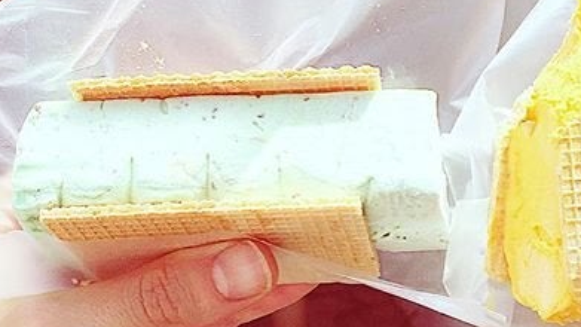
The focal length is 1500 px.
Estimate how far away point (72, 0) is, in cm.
40.1
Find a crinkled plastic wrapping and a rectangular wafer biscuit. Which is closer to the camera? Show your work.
Crinkled plastic wrapping: at (196, 28), depth: about 40.1 cm
Rectangular wafer biscuit: at (232, 217), depth: about 35.1 cm
Depths: 35.1 < 40.1
Closer: rectangular wafer biscuit
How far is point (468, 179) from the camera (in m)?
0.399
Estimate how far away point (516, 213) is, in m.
0.365
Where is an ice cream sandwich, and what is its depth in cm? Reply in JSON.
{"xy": [239, 162], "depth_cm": 35.6}
